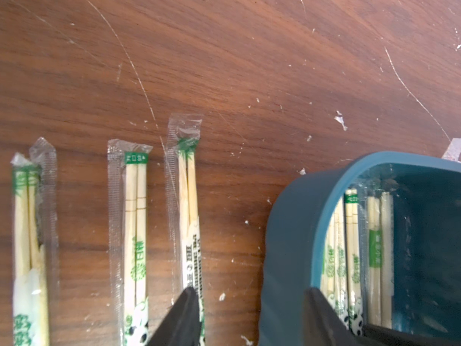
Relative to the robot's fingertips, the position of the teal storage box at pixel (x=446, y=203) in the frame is higher.
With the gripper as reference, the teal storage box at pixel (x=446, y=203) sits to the right.
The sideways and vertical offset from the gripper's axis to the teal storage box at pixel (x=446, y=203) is 156 mm right and 40 mm down.
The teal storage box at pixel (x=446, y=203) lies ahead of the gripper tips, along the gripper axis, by 98 mm.
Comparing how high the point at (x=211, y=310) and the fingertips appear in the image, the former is lower.
